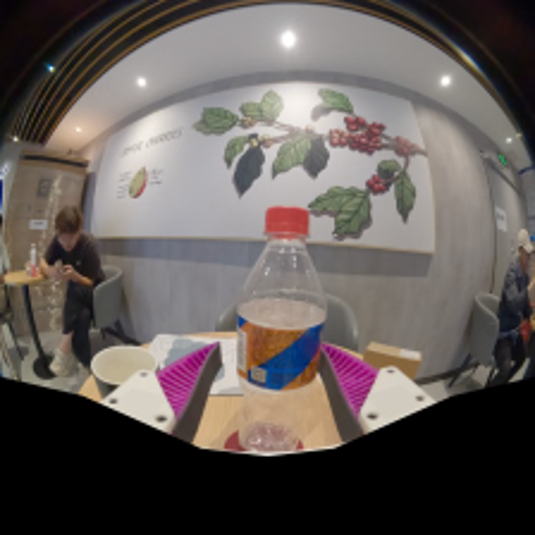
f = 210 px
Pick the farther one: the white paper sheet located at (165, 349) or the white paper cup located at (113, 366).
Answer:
The white paper sheet.
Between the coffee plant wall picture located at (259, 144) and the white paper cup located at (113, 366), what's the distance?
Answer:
131.7 centimeters.
